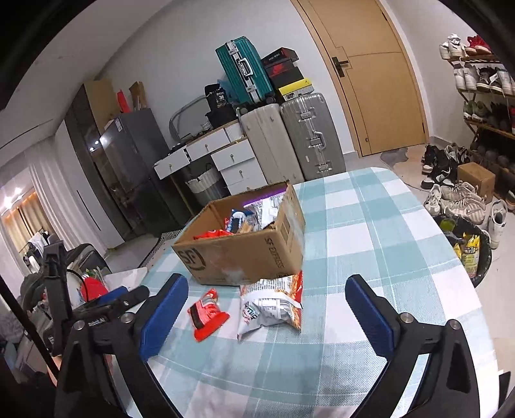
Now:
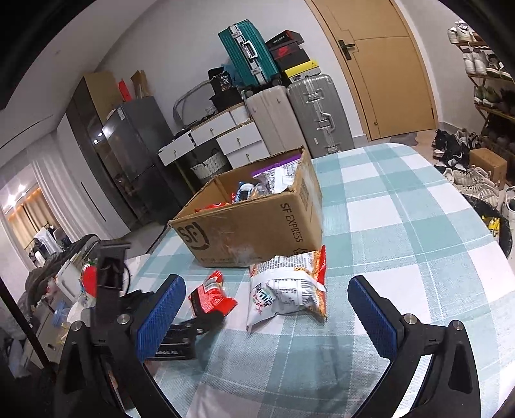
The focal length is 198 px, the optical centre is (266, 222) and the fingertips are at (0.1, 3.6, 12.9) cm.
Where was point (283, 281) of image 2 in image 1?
[265, 300]
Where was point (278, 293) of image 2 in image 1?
[262, 309]
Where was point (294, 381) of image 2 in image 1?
[276, 379]
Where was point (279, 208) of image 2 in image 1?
[263, 242]
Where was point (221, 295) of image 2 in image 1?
[216, 309]
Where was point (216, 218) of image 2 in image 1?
[212, 246]
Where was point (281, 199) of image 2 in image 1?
[265, 235]
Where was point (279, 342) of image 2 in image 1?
[264, 348]
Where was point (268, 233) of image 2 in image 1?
[255, 260]
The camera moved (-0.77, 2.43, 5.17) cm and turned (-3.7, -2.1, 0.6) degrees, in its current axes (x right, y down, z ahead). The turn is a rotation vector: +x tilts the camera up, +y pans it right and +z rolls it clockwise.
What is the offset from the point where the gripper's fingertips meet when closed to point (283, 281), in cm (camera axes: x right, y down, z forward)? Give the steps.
In image 1: (265, 300)
Lens distortion: small
With the camera's turn undone = (265, 300) rotated by (3.7, 2.1, -0.6) degrees = (273, 286)
Parallax in x = 273 - 283 = -10 px
Pixels from centre = 273 - 266 = 7 px
Depth = (focal length × move right - pixels from centre × move ahead) / parallax = (198 × (-0.77) - 7 × 5.17) / (-10) = (-152.46 - 36.19) / (-10) = -188.65 / (-10) = 18.9 cm
Right of the camera ≈ 1.6 cm
Down from the camera ≈ 5.8 cm
Offset = (right, down, depth) - fingertips = (1.6, 5.8, 18.9) - (0.1, 3.6, 12.9) = (1.5, 2.2, 6.0) cm
Between the fingers? no
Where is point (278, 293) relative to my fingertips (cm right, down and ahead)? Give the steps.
In image 1: (262, 309)
Lens distortion: small
With the camera's turn undone = (262, 309) rotated by (3.7, 2.1, -0.6) degrees = (270, 294)
Parallax in x = 270 - 278 = -8 px, too small to triangulate
Depth ≈ 18.8 cm
Right of the camera ≈ 1.2 cm
Down from the camera ≈ 7.0 cm
Offset = (right, down, depth) - fingertips = (1.2, 7.0, 18.8) - (0.1, 3.6, 12.9) = (1.1, 3.4, 5.9) cm
Between the fingers? no
